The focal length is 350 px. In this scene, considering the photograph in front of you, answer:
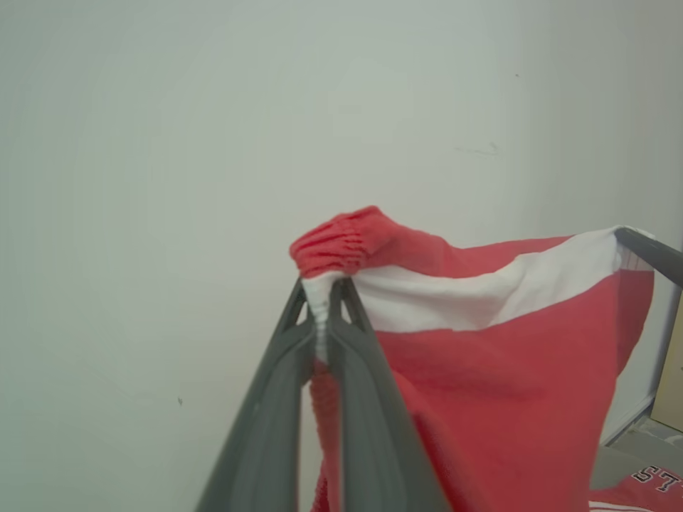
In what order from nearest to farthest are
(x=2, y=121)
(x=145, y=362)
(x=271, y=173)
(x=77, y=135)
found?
(x=2, y=121)
(x=77, y=135)
(x=145, y=362)
(x=271, y=173)

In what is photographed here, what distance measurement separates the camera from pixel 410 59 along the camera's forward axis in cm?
44.4

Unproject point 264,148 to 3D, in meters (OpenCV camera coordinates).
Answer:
(-0.080, -0.112, 0.355)

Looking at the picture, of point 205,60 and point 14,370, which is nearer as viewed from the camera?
point 14,370

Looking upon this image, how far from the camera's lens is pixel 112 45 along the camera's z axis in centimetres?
28.3

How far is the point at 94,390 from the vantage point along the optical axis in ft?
0.946

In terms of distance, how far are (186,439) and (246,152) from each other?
1.008ft

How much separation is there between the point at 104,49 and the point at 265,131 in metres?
0.154

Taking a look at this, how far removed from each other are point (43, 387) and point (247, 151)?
0.931 ft

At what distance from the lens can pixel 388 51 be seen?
426 millimetres

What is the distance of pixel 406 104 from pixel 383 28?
0.298 feet

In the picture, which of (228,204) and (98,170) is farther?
(228,204)

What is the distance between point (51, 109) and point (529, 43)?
0.632m

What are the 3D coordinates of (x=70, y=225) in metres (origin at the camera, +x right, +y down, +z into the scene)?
(-0.221, -0.026, 0.262)

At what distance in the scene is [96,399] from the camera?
28.9 centimetres

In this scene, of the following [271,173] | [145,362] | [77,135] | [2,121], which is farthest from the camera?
[271,173]

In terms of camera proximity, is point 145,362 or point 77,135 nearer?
point 77,135

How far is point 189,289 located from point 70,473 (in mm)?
202

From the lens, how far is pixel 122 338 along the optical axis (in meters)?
0.297

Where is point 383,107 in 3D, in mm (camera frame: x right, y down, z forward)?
(51, -182, 433)

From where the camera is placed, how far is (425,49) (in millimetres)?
454

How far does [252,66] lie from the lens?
0.341 meters

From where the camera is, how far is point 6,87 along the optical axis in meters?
0.238
